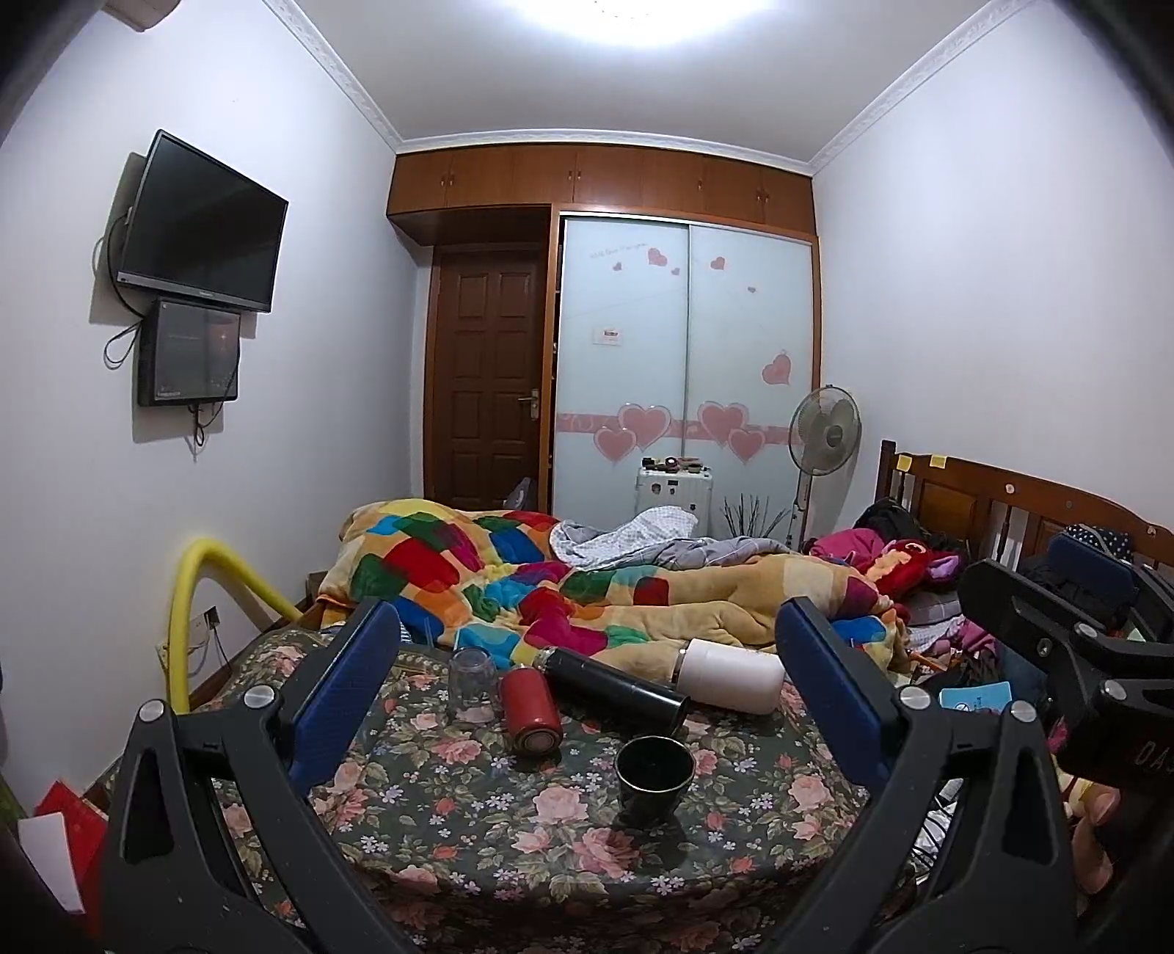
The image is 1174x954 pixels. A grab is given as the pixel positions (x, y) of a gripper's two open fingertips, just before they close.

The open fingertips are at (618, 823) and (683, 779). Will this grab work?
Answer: No

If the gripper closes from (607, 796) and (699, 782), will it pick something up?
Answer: Yes

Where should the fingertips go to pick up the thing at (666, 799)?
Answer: [[604, 775], [700, 787]]

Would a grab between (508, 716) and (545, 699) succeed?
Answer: No

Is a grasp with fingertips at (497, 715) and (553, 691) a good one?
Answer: Yes

